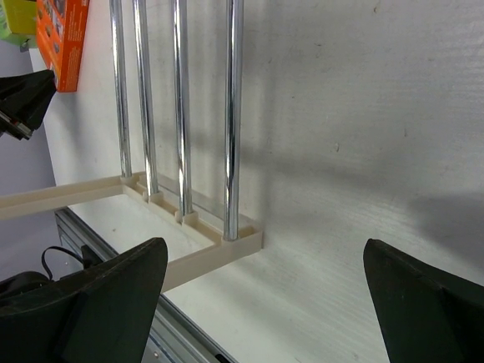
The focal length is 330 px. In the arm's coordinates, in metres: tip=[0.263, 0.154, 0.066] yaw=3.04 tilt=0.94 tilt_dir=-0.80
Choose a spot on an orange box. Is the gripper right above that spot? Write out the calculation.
Orange box: pixel (62, 18)
Going straight down, the gripper lands at: (337, 208)
Offset right in the picture ≈ -0.370 m
Offset up in the picture ≈ 0.143 m
Picture right, in the arm's axes = (cos(yaw), sin(yaw)) = (cos(3.04), sin(3.04)) = (-0.995, 0.101)
Picture up, in the arm's axes = (-sin(yaw), cos(yaw)) = (-0.101, -0.995)
Move = offset right × picture right + offset up × picture up = -0.370 × (-0.995, 0.101) + 0.143 × (-0.101, -0.995) = (0.354, -0.180) m
Goal = tip + move = (0.263, 0.154) + (0.354, -0.180) = (0.617, -0.026) m
Distance to move = √(0.354² + (-0.180)²) = 0.397 m
Lined up (within 0.02 m)? 0.397 ≥ 0.02, so no
